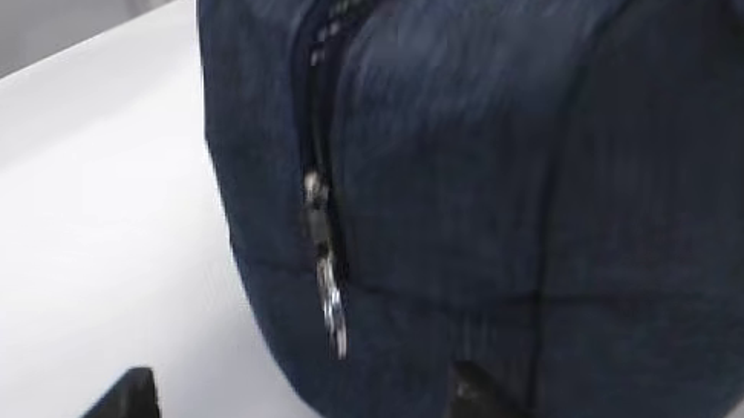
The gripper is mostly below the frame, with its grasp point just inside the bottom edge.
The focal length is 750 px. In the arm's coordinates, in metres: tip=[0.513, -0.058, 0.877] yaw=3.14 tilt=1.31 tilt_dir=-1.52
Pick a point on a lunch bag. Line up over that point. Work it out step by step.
Lunch bag: at (545, 195)
Spot straight below the gripper: below the picture
Gap right in the picture ≈ 0.052 m
Gap up in the picture ≈ 0.047 m
Picture right, in the arm's axes = (cos(yaw), sin(yaw)) = (cos(3.14), sin(3.14)) = (-1.000, 0.002)
Picture up, in the arm's axes = (-sin(yaw), cos(yaw)) = (-0.002, -1.000)
Move = gap right × picture right + gap up × picture up = 0.052 × (-1.000, 0.002) + 0.047 × (-0.002, -1.000) = (-0.052, -0.047) m
New position = tip + move = (0.513, -0.058) + (-0.052, -0.047) = (0.461, -0.105) m
Length of the move = √((-0.052)² + (-0.047)²) = 0.070 m
Lined up before the move (within 0.02 m)? 0.070 ≥ 0.02, so no
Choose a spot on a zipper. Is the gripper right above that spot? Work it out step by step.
Zipper: at (323, 149)
Spot straight below the gripper: below the picture
Gap right in the picture ≈ 0.008 m
Gap up in the picture ≈ 0.078 m
Picture right, in the arm's axes = (cos(yaw), sin(yaw)) = (cos(3.14), sin(3.14)) = (-1.000, 0.002)
Picture up, in the arm's axes = (-sin(yaw), cos(yaw)) = (-0.002, -1.000)
Move = gap right × picture right + gap up × picture up = 0.008 × (-1.000, 0.002) + 0.078 × (-0.002, -1.000) = (-0.008, -0.078) m
New position = tip + move = (0.513, -0.058) + (-0.008, -0.078) = (0.505, -0.136) m
Length of the move = √((-0.008)² + (-0.078)²) = 0.078 m
Lined up (within 0.02 m)? 0.078 ≥ 0.02, so no
